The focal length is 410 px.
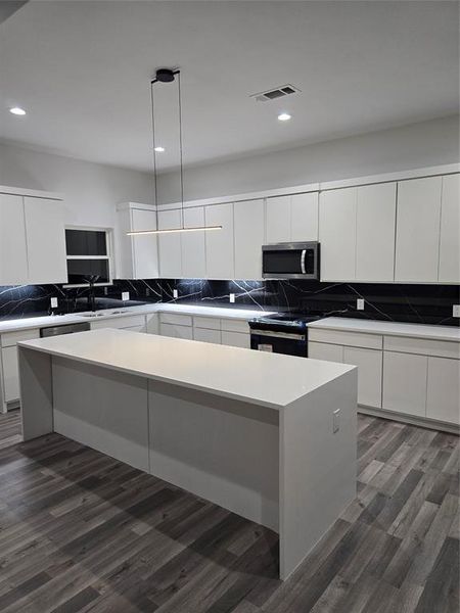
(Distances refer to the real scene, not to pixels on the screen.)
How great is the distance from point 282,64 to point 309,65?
185 millimetres

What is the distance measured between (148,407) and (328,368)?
128cm

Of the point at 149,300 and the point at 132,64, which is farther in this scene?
the point at 149,300

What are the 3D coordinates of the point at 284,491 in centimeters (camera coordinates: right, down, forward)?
(26, 87, 194)

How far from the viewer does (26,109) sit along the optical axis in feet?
11.8

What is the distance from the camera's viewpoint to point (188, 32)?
2.39 m

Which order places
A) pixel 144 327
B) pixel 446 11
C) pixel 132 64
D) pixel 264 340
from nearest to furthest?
1. pixel 446 11
2. pixel 132 64
3. pixel 264 340
4. pixel 144 327

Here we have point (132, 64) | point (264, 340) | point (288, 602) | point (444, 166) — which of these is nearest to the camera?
point (288, 602)

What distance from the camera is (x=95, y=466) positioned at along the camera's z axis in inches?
122

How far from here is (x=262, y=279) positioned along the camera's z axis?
5.04m

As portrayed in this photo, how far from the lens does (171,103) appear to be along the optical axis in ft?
11.5

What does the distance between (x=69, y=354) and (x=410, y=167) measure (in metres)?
3.62

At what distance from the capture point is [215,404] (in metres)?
2.53

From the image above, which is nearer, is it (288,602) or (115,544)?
(288,602)

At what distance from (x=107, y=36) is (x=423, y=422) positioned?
3.83 m

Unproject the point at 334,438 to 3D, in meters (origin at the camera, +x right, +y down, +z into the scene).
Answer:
(0.59, 0.74, 2.31)

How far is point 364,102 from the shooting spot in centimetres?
352

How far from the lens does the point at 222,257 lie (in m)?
5.41

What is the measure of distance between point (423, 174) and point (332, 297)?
5.33 feet

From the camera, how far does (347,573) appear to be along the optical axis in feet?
6.68

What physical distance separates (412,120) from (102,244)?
4.13m

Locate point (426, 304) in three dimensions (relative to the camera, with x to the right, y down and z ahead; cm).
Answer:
(197, -2, 414)

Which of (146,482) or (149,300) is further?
(149,300)
